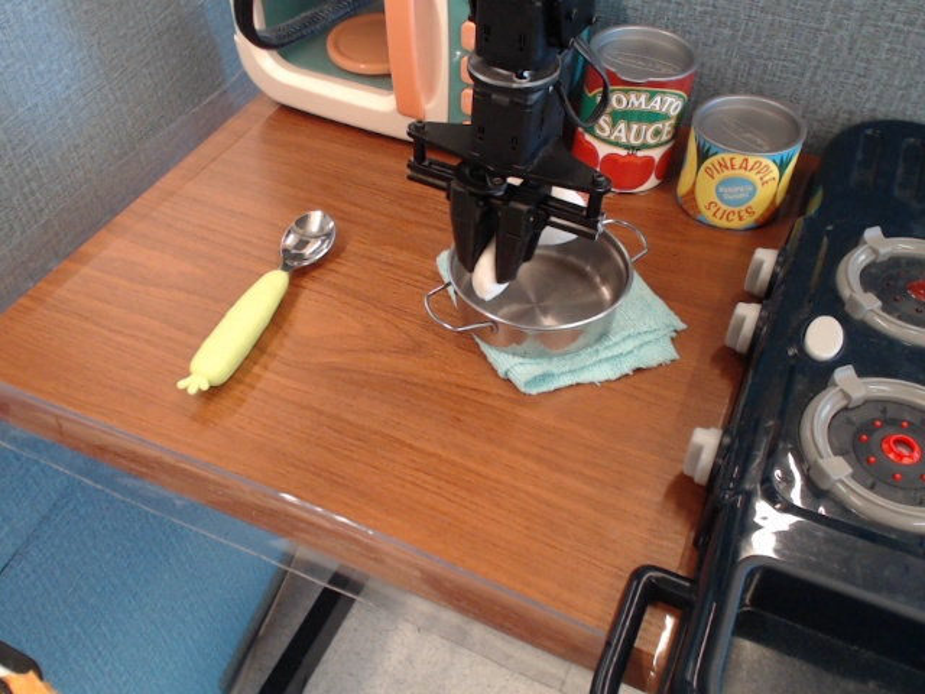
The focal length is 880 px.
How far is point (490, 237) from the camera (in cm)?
46.0
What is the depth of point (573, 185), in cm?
39.5
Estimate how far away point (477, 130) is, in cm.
39.7
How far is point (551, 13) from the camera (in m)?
0.36
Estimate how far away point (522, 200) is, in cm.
40.8
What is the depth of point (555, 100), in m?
0.40
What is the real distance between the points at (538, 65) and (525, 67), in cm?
0.6
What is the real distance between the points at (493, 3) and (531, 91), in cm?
3.9
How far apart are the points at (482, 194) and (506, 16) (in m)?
0.09
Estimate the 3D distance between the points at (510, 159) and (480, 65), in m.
0.04
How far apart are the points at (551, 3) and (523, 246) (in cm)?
11.2
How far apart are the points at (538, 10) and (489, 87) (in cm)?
3.7
